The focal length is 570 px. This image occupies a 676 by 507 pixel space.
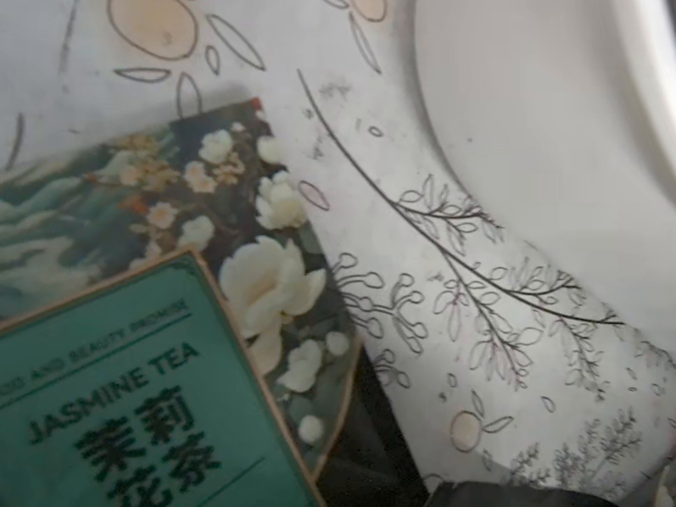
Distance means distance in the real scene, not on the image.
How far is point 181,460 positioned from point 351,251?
0.046m

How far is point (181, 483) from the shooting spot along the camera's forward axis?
3.75 inches

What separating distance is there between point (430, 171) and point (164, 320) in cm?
6.2

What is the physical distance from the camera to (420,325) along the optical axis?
0.406 feet

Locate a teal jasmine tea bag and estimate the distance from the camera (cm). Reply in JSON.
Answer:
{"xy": [39, 409], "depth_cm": 8.9}

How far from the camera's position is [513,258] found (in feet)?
0.451

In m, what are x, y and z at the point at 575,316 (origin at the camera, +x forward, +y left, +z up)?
(0.146, -0.065, -0.016)

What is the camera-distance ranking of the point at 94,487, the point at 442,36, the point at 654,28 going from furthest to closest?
the point at 442,36 > the point at 94,487 > the point at 654,28

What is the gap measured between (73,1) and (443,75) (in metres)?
0.059

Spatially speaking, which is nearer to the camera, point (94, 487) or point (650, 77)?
point (650, 77)

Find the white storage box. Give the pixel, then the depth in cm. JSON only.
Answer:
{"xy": [550, 146], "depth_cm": 9.4}

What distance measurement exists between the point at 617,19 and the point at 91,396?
86mm

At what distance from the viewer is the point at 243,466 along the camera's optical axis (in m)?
0.100

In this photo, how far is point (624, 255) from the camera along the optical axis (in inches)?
4.20

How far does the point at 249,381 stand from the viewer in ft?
0.334

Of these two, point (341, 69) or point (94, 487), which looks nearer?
point (94, 487)

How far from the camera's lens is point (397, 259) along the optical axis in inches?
4.82

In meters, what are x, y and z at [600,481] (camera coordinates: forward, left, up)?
(0.144, -0.073, -0.060)

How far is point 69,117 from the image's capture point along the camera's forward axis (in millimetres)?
100
